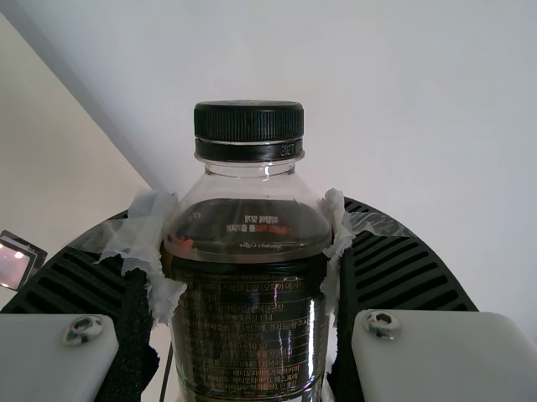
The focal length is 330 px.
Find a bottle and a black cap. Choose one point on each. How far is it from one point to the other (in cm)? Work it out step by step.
Bottle: pixel (248, 232), depth ≈ 9.6 cm
Black cap: pixel (236, 130), depth ≈ 9.8 cm
Offset in the image plane ≈ 3.1 cm
Depth offset = 9.8 - 9.6 = 0.2 cm
Straight-line distance = √(offset in the image plane² + depth offset²) = √(3.1² + 0.2²) = 3.1 cm
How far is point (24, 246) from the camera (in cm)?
33.5
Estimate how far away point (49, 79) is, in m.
0.368
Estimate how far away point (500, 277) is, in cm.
82.5
